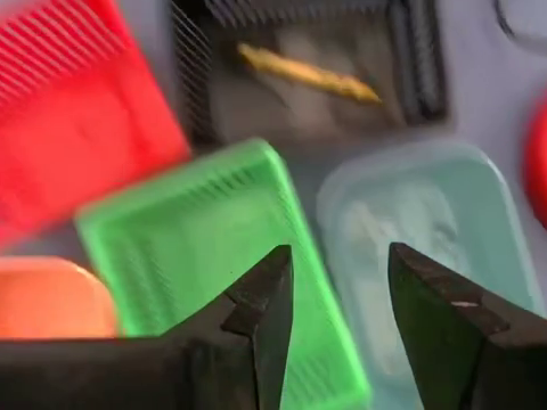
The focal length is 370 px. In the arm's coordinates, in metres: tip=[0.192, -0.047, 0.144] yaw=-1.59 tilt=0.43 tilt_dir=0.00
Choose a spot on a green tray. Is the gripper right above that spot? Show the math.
Green tray: pixel (177, 234)
Spot straight below the gripper: (320, 244)
Error right in the image: about -0.098 m
Error up in the image: about 0.007 m
Image right, in the arm's axes = (cos(yaw), sin(yaw)) = (cos(-1.59), sin(-1.59)) = (-0.019, -1.000)
Image up, in the arm's axes = (-sin(yaw), cos(yaw)) = (1.000, -0.019)
Move = error right * image right + error up * image up = -0.098 * (-0.019, -1.000) + 0.007 * (1.000, -0.019) = (0.009, 0.098) m
New position = tip + move = (0.192, -0.047) + (0.009, 0.098) = (0.201, 0.051) m
Distance to move = sqrt(0.009^2 + 0.098^2) = 0.098 m
Lined up (within 0.02 m)? 0.098 >= 0.02, so no
